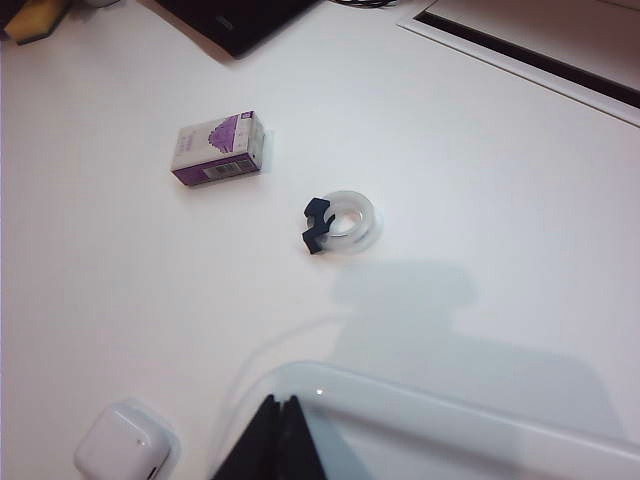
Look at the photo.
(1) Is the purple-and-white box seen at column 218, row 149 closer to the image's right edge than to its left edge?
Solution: No.
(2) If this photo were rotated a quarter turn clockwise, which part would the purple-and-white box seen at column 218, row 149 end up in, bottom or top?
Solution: Top.
